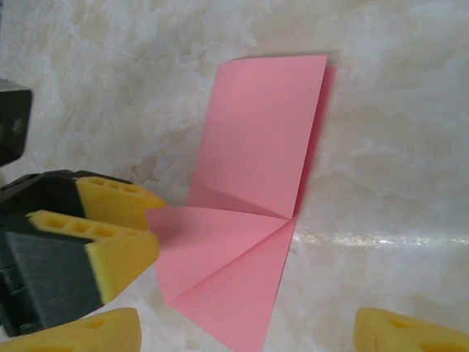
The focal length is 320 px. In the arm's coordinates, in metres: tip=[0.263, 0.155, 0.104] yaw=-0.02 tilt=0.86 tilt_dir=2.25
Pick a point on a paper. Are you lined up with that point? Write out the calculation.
Paper: pixel (262, 132)
Spot straight below the gripper: (356, 292)
Error right in the picture ≈ -0.056 m
Error up in the picture ≈ 0.102 m
Picture right, in the arm's axes = (cos(yaw), sin(yaw)) = (cos(-0.02), sin(-0.02)) = (1.000, -0.020)
Picture up, in the arm's axes = (-sin(yaw), cos(yaw)) = (0.020, 1.000)
Move = error right × picture right + error up × picture up = -0.056 × (1.000, -0.020) + 0.102 × (0.020, 1.000) = (-0.054, 0.103) m
Target = tip + move = (0.263, 0.155) + (-0.054, 0.103) = (0.209, 0.258) m
Distance to move = √((-0.054)² + 0.103²) = 0.116 m
Lined up (within 0.02 m)? 0.116 ≥ 0.02, so no
